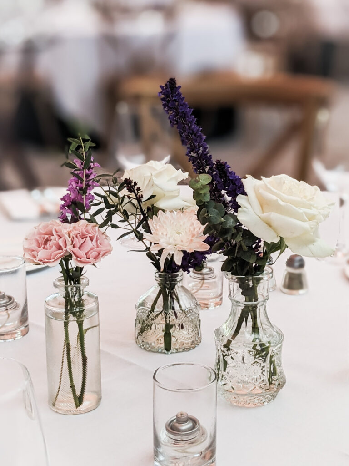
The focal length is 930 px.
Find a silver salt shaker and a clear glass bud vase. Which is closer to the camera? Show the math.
Silver salt shaker: at (294, 276), depth ≈ 115.8 cm
Clear glass bud vase: at (72, 348), depth ≈ 87.5 cm
Comparison: 87.5 < 115.8
Answer: clear glass bud vase
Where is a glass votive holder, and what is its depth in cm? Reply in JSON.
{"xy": [206, 286], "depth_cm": 113.3}
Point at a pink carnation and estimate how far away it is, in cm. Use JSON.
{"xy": [46, 243], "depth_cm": 85.2}
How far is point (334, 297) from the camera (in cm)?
115.8
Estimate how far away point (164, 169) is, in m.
0.93
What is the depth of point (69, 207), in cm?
89.2
